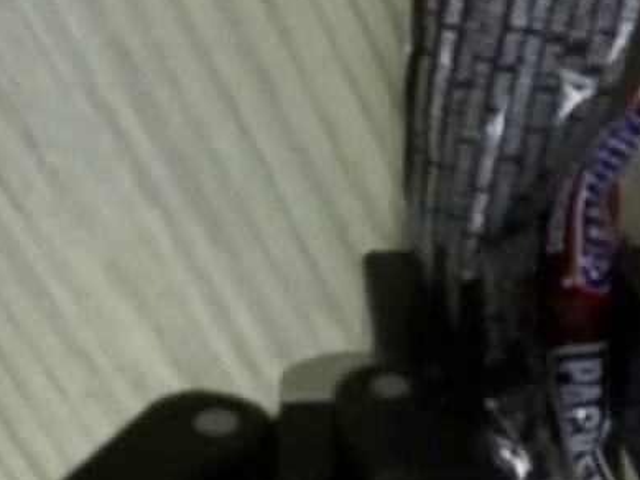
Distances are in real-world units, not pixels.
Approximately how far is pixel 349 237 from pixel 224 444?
67 mm

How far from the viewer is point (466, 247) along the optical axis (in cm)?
14.8

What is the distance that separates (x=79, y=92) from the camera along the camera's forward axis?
0.175 metres

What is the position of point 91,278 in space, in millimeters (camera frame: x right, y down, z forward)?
(-36, 6, 186)

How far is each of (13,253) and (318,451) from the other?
82 millimetres

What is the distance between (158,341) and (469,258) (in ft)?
0.202

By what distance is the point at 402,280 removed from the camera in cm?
16.0

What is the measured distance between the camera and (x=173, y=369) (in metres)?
0.191

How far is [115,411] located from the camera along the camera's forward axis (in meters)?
0.195

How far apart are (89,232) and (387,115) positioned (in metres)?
0.049

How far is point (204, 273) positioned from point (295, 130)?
0.090 feet

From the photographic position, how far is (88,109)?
17.6 centimetres

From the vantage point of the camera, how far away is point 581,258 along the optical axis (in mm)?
151

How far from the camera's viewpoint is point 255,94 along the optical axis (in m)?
0.172

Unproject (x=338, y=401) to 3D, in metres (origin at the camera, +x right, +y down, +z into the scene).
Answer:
(0.002, 0.017, 0.126)

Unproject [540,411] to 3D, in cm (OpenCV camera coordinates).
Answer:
(2.8, 2.2, 15.5)

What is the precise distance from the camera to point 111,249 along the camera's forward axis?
0.184 meters
